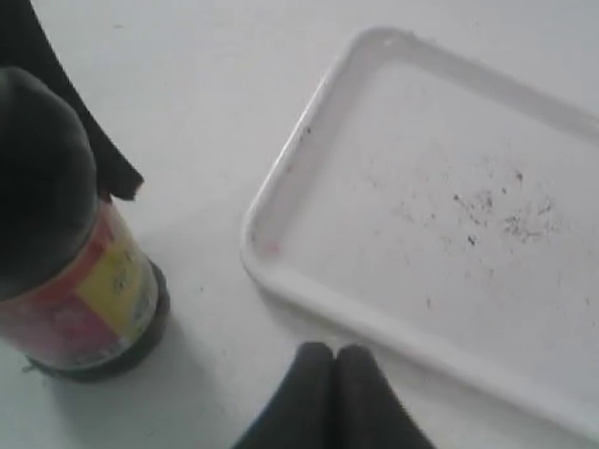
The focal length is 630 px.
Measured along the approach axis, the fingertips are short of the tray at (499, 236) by 23.6 cm.
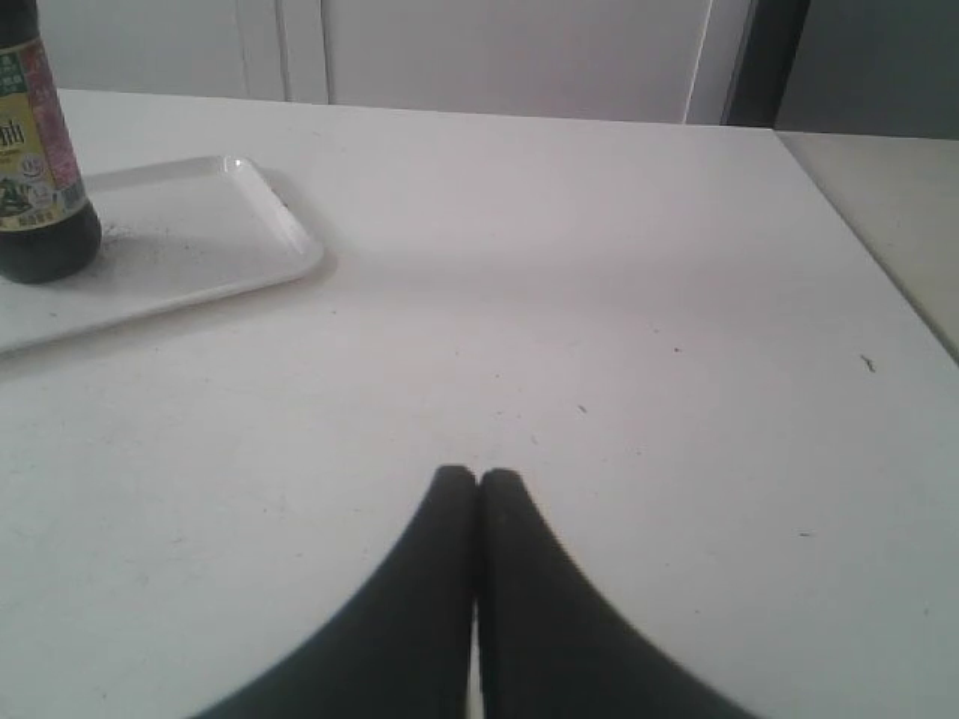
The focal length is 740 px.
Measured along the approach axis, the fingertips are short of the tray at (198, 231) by 39.1 cm.
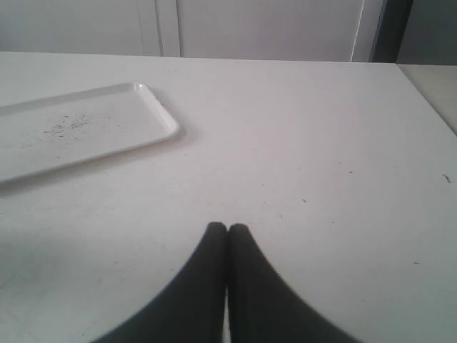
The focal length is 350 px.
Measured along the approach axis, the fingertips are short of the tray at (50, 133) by 35.9 cm.
